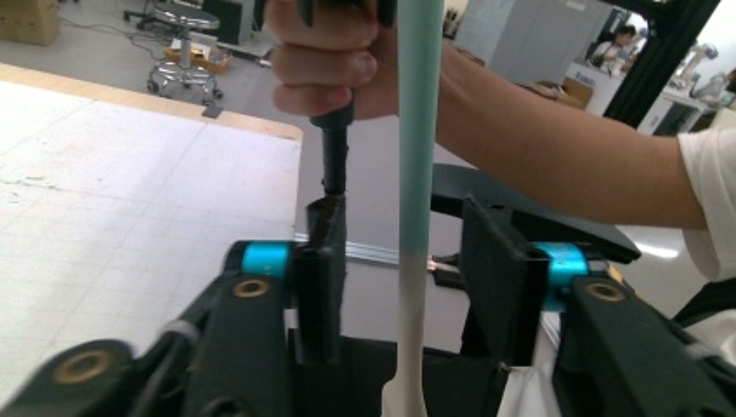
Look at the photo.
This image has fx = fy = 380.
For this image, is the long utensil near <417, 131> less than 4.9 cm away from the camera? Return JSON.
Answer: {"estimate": false}
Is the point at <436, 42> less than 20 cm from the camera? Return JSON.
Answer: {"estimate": true}
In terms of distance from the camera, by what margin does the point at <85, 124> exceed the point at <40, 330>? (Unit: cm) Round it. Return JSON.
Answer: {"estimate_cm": 19}
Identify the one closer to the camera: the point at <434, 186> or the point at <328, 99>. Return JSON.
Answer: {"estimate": "point at <328, 99>"}
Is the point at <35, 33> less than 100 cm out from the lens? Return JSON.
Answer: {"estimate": false}
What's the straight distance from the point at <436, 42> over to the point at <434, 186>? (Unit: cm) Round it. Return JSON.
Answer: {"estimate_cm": 33}
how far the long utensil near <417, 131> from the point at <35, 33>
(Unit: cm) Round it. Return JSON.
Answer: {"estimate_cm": 303}
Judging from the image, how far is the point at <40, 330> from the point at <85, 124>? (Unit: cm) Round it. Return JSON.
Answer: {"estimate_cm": 27}
